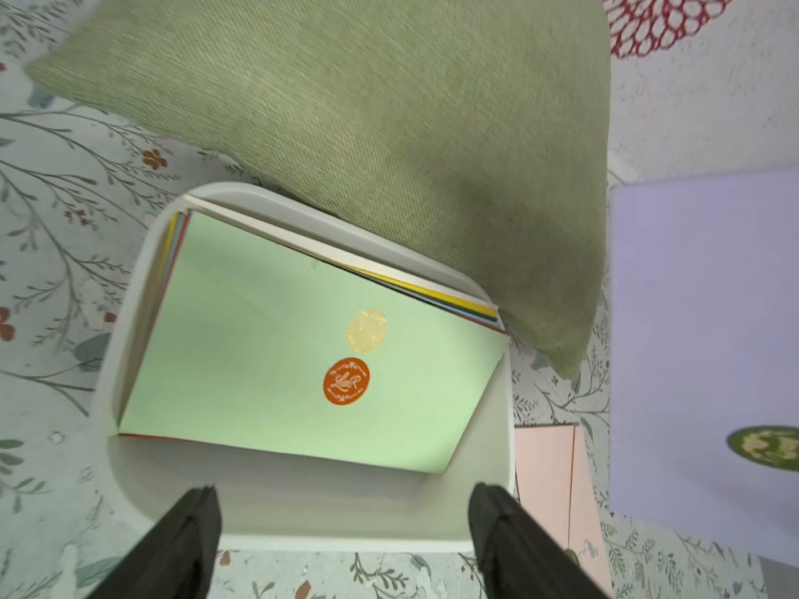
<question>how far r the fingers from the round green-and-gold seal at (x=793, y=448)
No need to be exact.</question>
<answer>approx 14 cm</answer>
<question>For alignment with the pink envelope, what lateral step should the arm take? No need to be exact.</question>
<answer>I'd say 18 cm right.</answer>
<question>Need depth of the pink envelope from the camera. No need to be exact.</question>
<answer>Looks like 36 cm.</answer>
